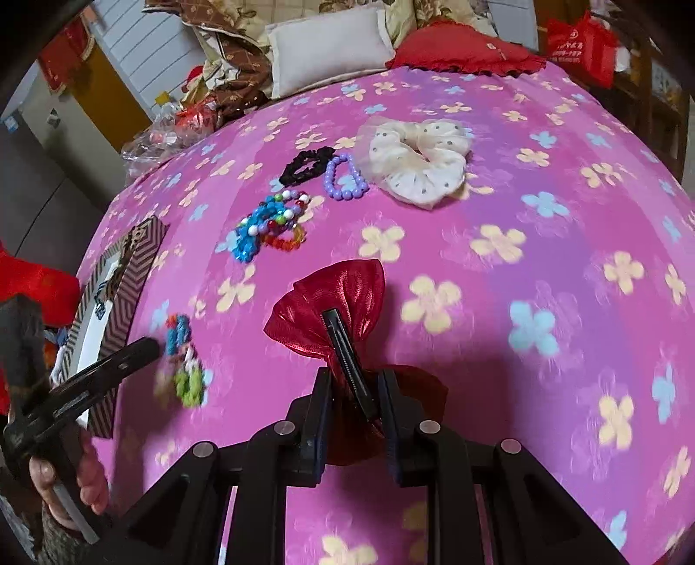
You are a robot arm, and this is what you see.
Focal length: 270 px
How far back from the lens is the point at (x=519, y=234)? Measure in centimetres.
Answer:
16.9 cm or so.
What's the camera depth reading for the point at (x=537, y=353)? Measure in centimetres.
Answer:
13.1 cm from the camera.
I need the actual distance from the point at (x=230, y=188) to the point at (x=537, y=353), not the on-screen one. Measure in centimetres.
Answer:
They're about 39.9 cm apart.
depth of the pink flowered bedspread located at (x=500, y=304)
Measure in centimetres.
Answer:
Roughly 15.2 cm.
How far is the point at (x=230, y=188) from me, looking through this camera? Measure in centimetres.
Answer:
It's roughly 32.8 cm from the lens.
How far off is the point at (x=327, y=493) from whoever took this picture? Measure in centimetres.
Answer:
It's about 13.0 cm away.
